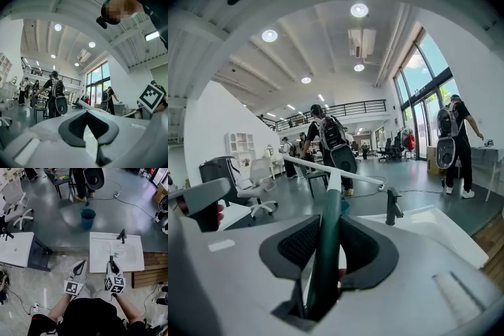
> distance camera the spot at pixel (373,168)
11.0 ft
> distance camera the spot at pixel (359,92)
16.5 ft
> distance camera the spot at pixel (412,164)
10.2 ft
